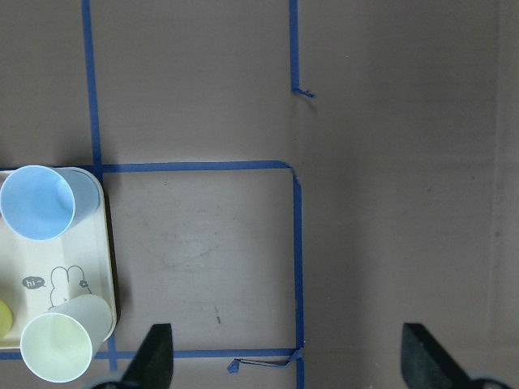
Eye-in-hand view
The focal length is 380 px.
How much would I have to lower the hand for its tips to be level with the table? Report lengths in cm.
30.2 cm

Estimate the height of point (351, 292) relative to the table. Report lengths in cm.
0.0 cm

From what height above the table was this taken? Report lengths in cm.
45.5 cm

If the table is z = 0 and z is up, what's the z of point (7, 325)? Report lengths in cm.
1.7 cm

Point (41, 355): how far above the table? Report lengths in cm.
6.6 cm

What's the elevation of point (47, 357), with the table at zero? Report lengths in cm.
6.3 cm

